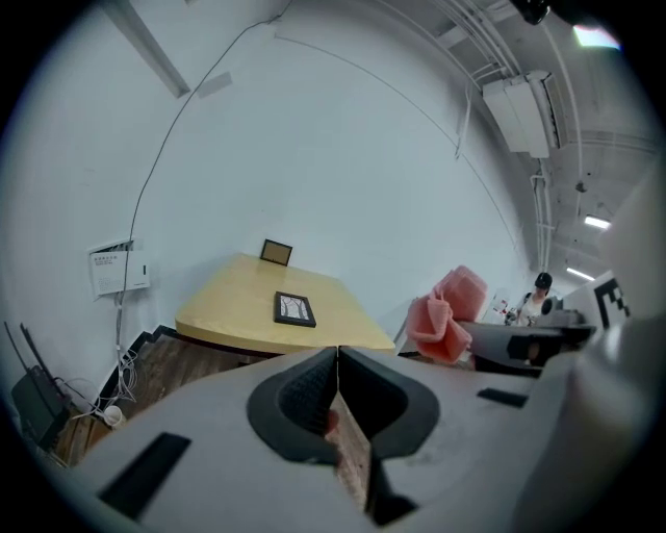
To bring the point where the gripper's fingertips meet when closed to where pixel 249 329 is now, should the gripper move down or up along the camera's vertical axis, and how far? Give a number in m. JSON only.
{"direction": "down", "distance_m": 0.087}

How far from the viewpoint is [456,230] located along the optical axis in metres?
1.209

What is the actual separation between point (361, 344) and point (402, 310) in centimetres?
98.9

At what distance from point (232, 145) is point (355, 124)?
27.47 inches

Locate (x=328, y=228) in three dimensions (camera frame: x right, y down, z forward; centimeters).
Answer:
(-3.3, -21.9, 87.8)

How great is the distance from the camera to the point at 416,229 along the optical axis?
41.92 inches

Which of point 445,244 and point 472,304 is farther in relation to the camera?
point 445,244

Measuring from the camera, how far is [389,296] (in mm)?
1156

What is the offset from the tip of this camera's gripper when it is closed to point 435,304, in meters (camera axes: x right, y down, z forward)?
(0.080, -0.021, 0.011)

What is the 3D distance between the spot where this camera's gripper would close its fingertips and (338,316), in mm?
429

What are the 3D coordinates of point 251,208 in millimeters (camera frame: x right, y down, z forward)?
(-426, -301, 729)

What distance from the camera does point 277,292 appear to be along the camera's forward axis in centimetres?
49.3

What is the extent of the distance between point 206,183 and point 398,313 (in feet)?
5.189

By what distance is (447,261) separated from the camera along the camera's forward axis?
127.5 centimetres

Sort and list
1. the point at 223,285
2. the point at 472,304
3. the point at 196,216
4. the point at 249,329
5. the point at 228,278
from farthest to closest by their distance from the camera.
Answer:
the point at 196,216, the point at 228,278, the point at 223,285, the point at 249,329, the point at 472,304

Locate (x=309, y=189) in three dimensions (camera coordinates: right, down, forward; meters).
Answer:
(-0.131, -0.413, 0.787)

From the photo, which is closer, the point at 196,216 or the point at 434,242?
the point at 196,216

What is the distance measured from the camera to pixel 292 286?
62.6cm

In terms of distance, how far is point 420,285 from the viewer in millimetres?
1237

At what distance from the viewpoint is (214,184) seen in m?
0.634

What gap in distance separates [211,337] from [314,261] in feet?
2.246

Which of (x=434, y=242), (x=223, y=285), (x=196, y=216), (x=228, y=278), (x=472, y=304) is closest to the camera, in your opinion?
(x=472, y=304)

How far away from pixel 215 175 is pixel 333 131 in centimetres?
67.5

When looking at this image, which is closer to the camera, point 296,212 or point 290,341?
point 290,341

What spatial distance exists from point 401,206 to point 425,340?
1.048 meters

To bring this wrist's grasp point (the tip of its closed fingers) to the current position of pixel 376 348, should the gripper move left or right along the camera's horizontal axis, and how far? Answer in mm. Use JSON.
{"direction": "right", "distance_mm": 113}

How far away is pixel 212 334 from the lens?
0.858 feet
